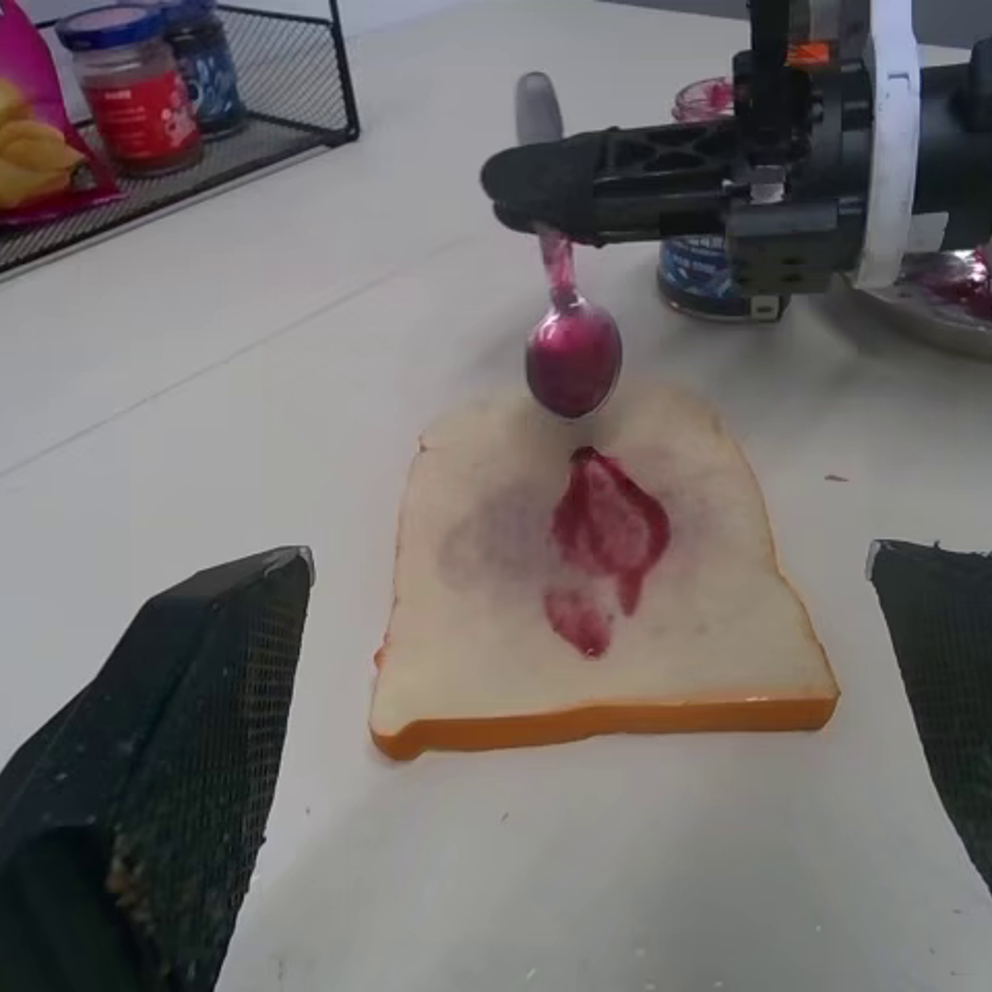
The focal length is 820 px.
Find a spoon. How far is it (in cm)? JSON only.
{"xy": [575, 350], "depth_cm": 22.6}
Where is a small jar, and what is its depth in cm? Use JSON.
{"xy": [125, 63], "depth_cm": 44.9}
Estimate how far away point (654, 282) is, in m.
0.360
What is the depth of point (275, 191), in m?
0.464
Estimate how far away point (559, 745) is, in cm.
19.2
